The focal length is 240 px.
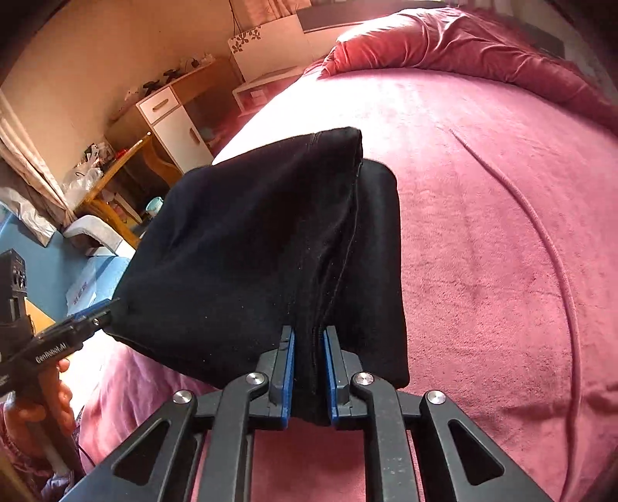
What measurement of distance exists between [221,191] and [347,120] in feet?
0.979

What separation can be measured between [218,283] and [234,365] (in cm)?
5.8

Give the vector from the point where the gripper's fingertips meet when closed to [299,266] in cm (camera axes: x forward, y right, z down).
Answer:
(0.4, -0.5, -3.8)

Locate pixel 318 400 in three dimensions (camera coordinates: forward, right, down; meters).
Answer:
(0.097, 0.005, 0.060)

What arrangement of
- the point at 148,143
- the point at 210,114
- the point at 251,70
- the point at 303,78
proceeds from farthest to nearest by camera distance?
the point at 210,114, the point at 251,70, the point at 148,143, the point at 303,78

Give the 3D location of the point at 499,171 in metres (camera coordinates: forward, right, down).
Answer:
(0.197, 0.235, -0.119)

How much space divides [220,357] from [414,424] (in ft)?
0.332

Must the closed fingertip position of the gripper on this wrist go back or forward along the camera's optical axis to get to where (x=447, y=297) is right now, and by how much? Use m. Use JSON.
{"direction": "forward", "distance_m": 0.023}

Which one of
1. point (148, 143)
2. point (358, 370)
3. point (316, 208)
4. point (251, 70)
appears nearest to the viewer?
point (358, 370)

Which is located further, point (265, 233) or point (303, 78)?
point (303, 78)

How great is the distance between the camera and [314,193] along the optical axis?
0.482 feet

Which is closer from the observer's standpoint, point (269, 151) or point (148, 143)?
point (269, 151)

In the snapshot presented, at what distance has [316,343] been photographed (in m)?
0.106

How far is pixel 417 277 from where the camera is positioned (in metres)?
0.169

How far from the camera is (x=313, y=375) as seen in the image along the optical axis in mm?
99

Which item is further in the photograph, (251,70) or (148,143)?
(251,70)

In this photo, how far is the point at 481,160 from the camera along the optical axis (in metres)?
0.215

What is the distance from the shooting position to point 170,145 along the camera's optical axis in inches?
41.84

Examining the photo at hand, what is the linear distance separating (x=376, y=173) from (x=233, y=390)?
0.478 feet

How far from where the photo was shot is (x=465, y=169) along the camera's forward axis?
0.703ft

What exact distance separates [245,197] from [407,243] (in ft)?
0.446

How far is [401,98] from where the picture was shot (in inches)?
14.77

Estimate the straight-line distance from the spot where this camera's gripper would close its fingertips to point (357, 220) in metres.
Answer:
0.070

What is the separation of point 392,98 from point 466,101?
6.79 inches

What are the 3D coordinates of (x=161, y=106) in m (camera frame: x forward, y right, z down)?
(0.933, -0.833, -0.937)

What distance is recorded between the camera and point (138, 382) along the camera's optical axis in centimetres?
19.6

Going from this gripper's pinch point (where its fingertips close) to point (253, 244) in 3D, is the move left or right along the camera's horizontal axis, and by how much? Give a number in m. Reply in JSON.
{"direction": "left", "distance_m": 0.035}
